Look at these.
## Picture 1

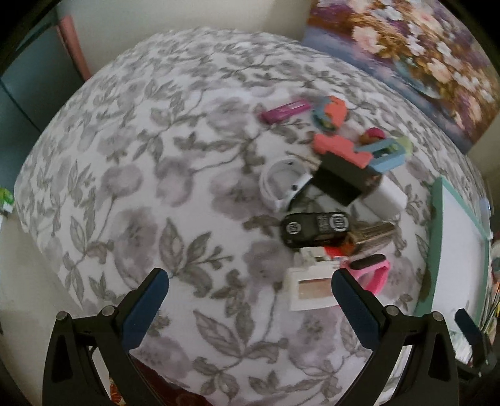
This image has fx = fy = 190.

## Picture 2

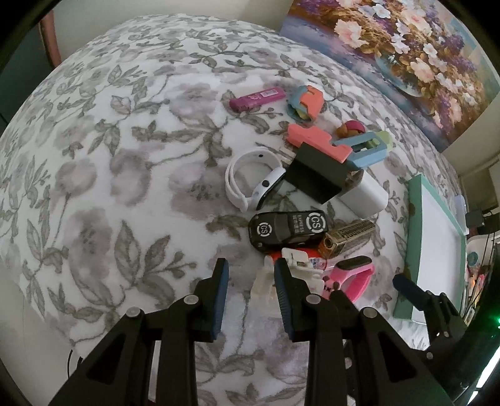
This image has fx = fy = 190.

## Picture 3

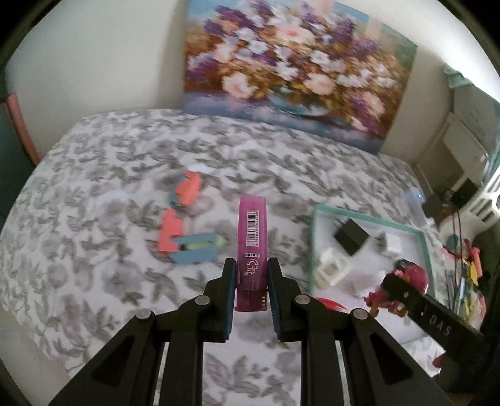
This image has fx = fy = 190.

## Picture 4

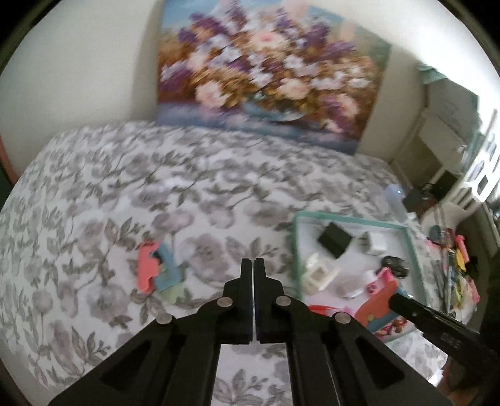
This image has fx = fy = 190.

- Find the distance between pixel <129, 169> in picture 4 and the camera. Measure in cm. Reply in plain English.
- It's about 34.0 cm away.
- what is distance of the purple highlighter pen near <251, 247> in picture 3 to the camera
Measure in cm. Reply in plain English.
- 12.2 cm from the camera.
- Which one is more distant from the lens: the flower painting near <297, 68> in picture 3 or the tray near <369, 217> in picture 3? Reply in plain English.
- That's the flower painting.
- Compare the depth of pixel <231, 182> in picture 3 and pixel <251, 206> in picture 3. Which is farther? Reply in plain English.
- That's pixel <231, 182> in picture 3.
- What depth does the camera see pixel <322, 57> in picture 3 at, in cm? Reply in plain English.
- Maybe 31.5 cm.
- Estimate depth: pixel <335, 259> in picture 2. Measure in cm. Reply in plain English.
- Approximately 16.5 cm.
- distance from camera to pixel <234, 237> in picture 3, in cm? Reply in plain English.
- 28.6 cm or so.
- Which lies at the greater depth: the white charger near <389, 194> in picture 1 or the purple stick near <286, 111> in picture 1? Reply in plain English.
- That's the purple stick.
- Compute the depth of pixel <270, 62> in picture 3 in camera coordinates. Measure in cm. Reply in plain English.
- Looks like 35.0 cm.
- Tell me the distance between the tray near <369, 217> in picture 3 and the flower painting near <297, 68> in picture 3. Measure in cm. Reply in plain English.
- Approximately 37.2 cm.
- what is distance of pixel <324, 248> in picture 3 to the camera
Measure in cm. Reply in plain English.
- It's about 28.8 cm away.
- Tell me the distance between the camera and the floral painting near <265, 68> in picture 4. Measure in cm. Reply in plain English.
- Maybe 35.9 cm.
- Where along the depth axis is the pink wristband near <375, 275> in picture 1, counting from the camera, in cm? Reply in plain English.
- That's 16.5 cm.
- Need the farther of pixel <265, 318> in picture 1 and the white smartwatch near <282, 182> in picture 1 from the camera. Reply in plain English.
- The white smartwatch near <282, 182> in picture 1 is the farther one.
